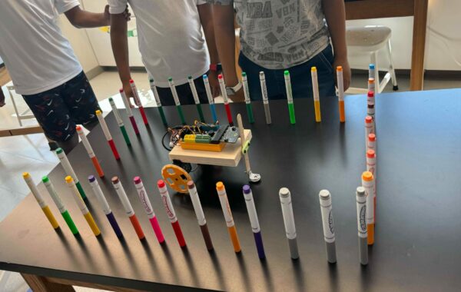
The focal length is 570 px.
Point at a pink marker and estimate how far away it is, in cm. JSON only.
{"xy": [148, 208], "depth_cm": 109.3}
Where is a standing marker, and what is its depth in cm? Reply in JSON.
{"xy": [362, 224], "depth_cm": 95.7}
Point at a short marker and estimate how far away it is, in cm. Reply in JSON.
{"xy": [328, 225], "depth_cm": 96.8}
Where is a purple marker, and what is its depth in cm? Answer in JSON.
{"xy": [253, 220], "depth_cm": 101.5}
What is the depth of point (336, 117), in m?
1.395
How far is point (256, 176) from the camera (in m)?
1.244
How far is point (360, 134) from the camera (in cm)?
130.7
